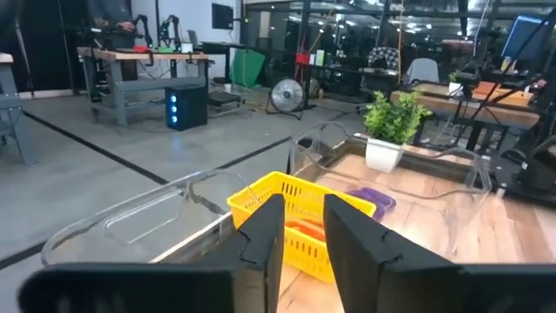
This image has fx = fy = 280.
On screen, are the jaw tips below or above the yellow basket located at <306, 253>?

Above

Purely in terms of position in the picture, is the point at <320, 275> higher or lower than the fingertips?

Lower

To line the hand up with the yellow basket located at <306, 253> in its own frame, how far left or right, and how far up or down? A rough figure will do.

Right by 17 mm; down by 138 mm

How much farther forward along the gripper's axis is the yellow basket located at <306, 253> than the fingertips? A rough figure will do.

148 mm

